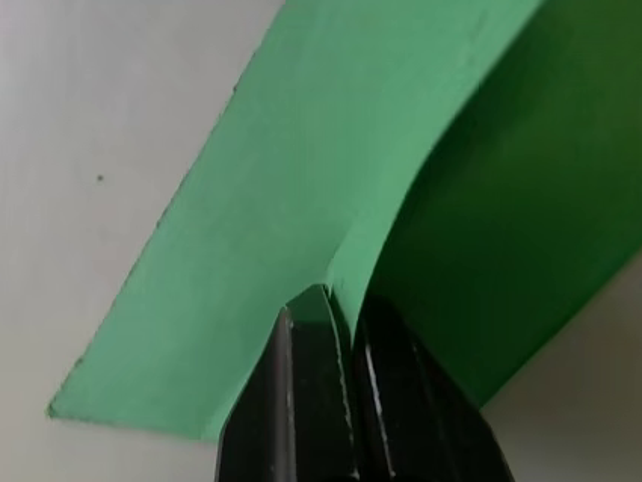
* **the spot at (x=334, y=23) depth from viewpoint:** 10.7 centimeters
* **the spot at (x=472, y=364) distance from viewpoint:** 8.4 centimeters
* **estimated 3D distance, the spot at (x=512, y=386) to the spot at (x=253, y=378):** 3.7 centimeters
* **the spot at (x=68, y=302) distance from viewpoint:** 14.0 centimeters
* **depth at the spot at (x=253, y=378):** 7.2 centimeters
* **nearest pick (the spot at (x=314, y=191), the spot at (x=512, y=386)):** The spot at (x=512, y=386)
